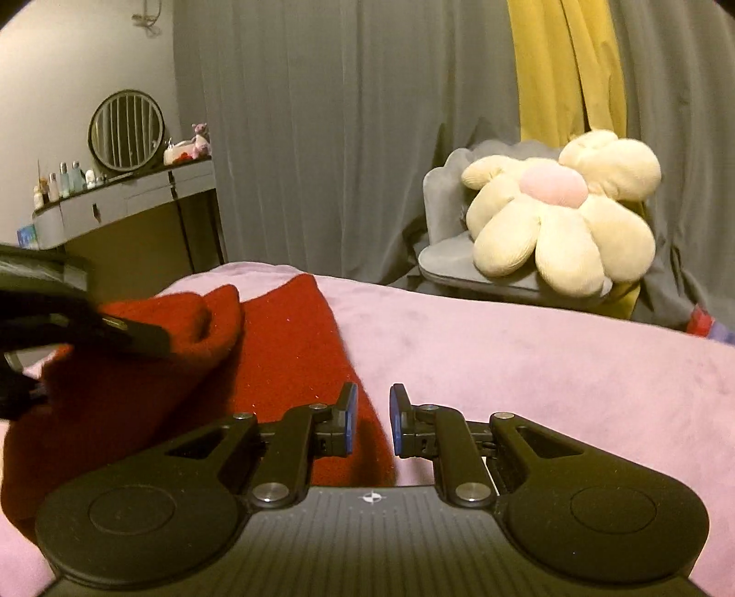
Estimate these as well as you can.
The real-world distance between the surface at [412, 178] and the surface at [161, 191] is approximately 1.06 meters.
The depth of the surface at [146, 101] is 1.24 meters.
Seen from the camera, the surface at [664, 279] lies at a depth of 0.73 meters.
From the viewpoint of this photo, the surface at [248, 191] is 1.38 meters away.
